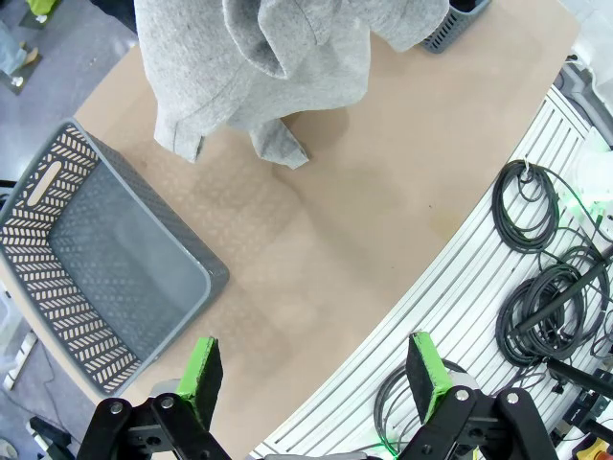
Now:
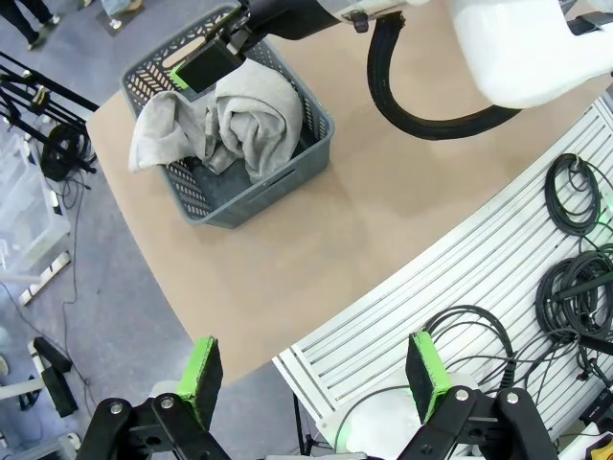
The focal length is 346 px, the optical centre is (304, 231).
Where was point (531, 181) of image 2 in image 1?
[475, 206]
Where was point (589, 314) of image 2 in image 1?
[557, 331]
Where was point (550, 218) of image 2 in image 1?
[502, 242]
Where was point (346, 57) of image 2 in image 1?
[224, 132]
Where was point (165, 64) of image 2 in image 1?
[30, 202]
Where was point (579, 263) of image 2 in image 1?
[541, 284]
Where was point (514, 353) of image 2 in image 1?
[480, 387]
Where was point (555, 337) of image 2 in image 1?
[521, 364]
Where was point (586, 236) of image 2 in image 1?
[545, 249]
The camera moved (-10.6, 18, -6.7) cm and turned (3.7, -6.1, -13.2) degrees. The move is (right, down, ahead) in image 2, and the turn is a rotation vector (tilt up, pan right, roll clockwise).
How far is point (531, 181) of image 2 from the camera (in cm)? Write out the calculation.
Match in image 1: (475, 206)
Lens distortion: too large to triangulate
Depth ≈ 63.2 cm
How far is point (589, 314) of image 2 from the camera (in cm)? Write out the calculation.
Match in image 1: (557, 331)
Lens distortion: too large to triangulate
Depth ≈ 55.2 cm
